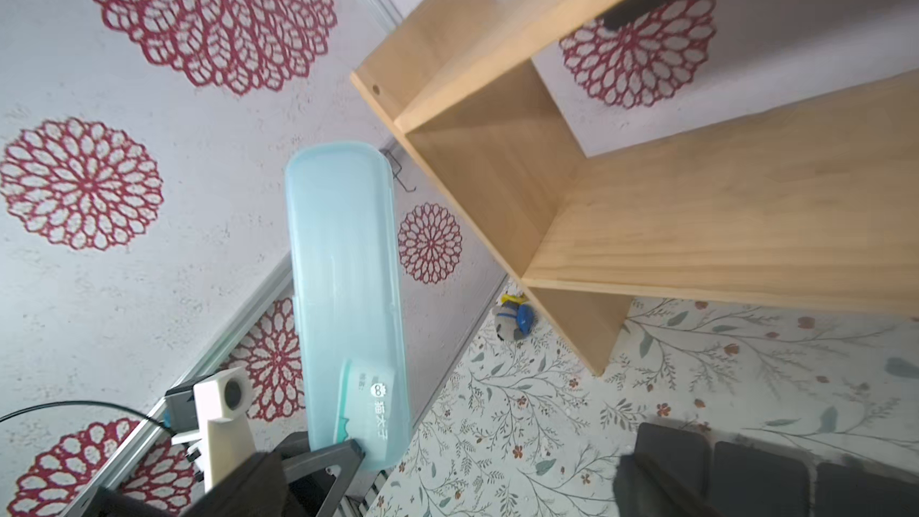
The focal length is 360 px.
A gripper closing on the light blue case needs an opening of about 3.0 inches.
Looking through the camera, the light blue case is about 9.9 inches away.
